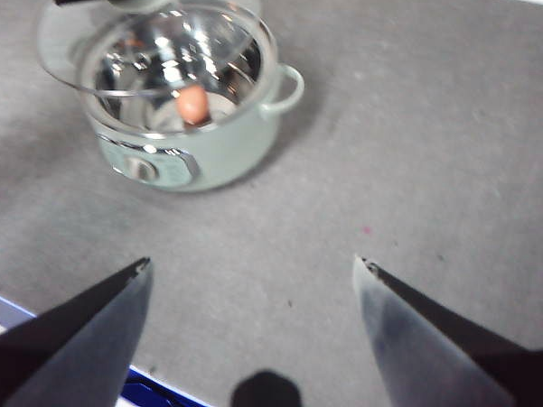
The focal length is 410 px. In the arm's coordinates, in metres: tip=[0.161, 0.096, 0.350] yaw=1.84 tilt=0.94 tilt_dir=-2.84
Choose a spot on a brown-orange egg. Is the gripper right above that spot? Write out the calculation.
Brown-orange egg: pixel (193, 104)
Where the gripper would land: (269, 392)
Gap right in the picture: about -0.094 m
Gap up in the picture: about 0.316 m
Picture right, in the arm's axes = (cos(yaw), sin(yaw)) = (cos(1.84), sin(1.84)) = (-0.266, 0.964)
Picture up, in the arm's axes = (-sin(yaw), cos(yaw)) = (-0.964, -0.266)
Move = gap right * picture right + gap up * picture up = -0.094 * (-0.266, 0.964) + 0.316 * (-0.964, -0.266) = (-0.280, -0.175) m
New position = tip + move = (0.161, 0.096) + (-0.280, -0.175) = (-0.119, -0.079) m
Distance to move = sqrt((-0.280)^2 + (-0.175)^2) = 0.330 m
Lined up (within 0.02 m)? 0.330 >= 0.02, so no
